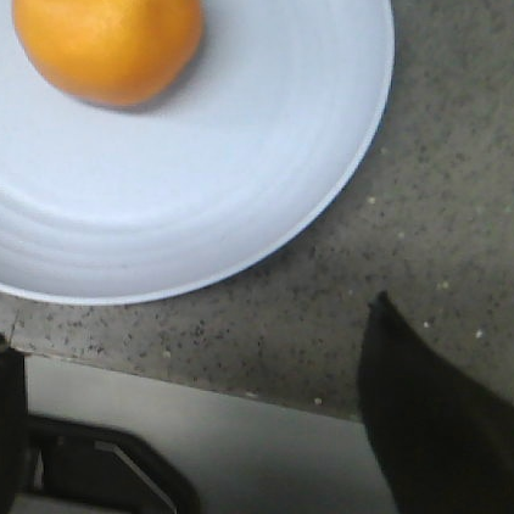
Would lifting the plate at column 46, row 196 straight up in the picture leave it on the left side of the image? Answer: yes
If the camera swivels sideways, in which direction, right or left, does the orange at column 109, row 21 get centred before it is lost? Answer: left
